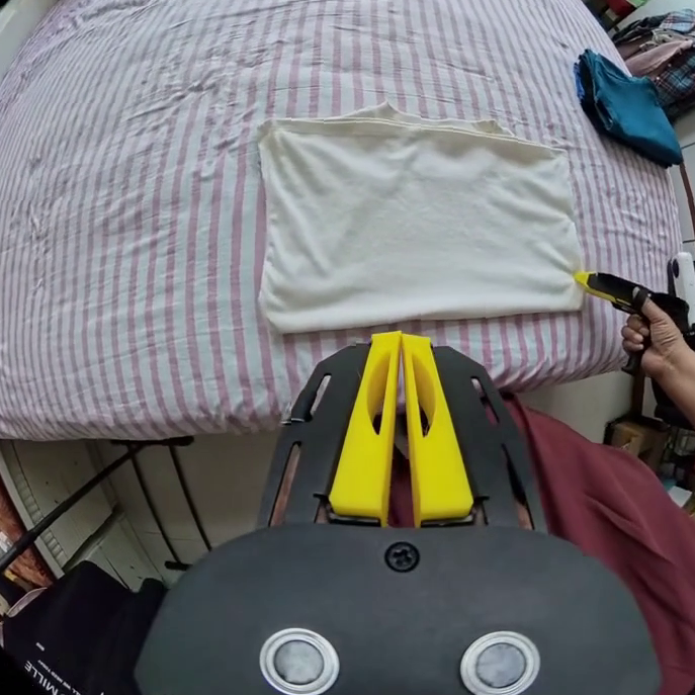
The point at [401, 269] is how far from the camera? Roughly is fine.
It's roughly 38 centimetres from the lens.
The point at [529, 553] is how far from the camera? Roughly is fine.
It's roughly 4 centimetres from the lens.
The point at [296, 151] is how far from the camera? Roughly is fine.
It's roughly 34 centimetres from the lens.
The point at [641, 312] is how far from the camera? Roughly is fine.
It's roughly 28 centimetres from the lens.
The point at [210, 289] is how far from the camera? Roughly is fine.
It's roughly 38 centimetres from the lens.
